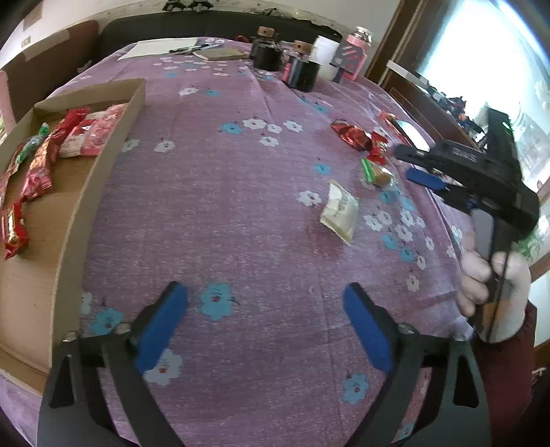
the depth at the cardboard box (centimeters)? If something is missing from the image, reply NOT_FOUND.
11.6 centimetres.
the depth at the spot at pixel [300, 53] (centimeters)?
27.1 centimetres.
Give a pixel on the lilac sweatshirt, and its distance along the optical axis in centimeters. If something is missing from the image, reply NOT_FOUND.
NOT_FOUND
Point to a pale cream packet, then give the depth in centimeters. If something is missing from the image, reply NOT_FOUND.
[339, 209], 16.2 centimetres
